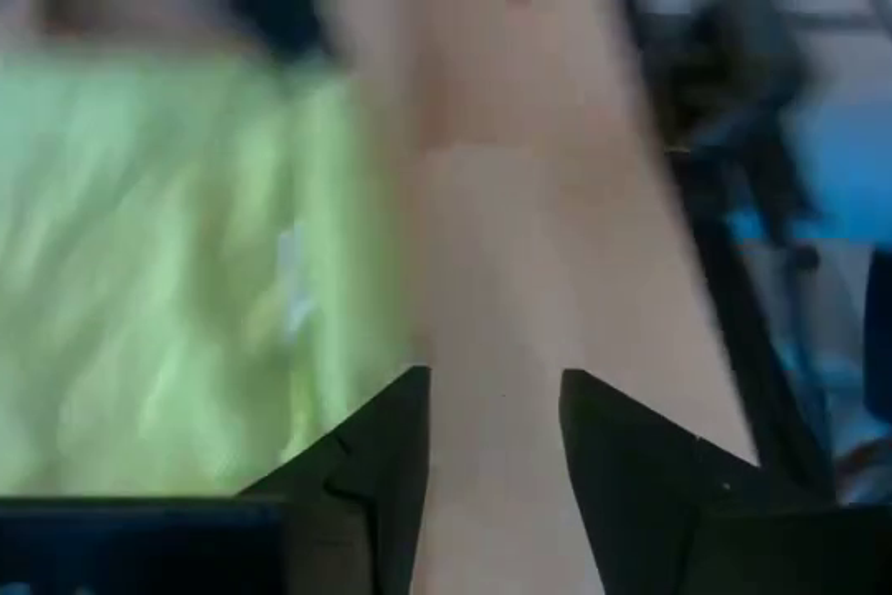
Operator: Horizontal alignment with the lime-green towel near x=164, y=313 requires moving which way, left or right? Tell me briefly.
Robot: Pretty sure it's left.
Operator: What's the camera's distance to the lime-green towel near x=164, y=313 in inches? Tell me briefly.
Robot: About 6.2 inches from the camera.
